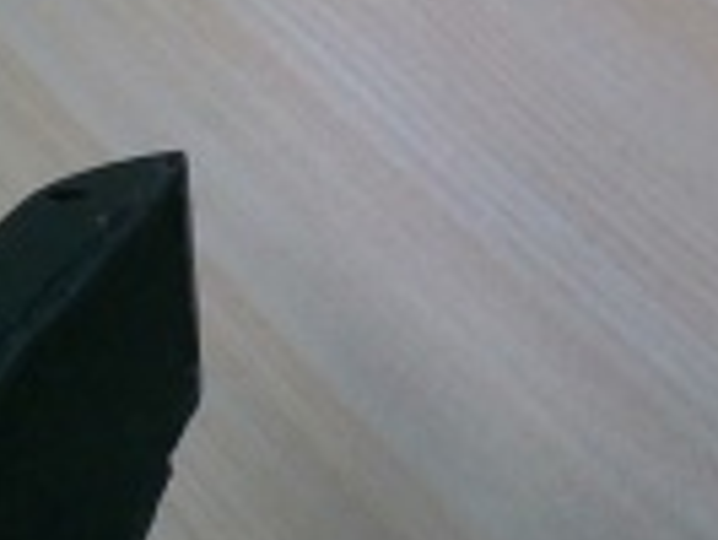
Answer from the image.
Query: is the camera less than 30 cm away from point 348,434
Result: Yes
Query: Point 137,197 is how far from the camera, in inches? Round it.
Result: 4 in
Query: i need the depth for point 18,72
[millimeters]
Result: 178 mm
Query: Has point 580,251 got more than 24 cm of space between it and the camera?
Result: No
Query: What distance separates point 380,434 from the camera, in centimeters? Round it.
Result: 15 cm
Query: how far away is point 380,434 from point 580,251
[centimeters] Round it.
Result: 4 cm
